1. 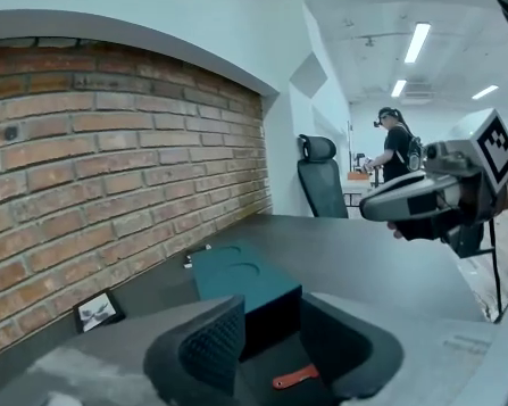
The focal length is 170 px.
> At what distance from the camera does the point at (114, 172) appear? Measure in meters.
I'd estimate 0.391 m.
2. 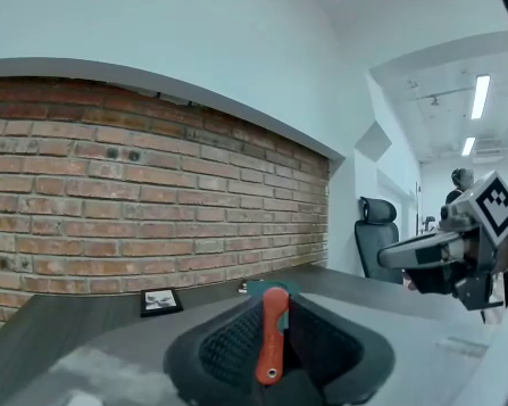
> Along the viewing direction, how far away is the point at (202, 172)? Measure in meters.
0.617 m.
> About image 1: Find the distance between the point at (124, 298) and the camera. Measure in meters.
Around 0.339 m.
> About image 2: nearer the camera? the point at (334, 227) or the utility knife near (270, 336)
The utility knife near (270, 336) is closer.
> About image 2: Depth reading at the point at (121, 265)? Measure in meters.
The depth is 0.447 m.
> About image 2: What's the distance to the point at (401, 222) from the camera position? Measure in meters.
That's 2.433 m.
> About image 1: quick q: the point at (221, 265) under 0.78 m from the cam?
yes
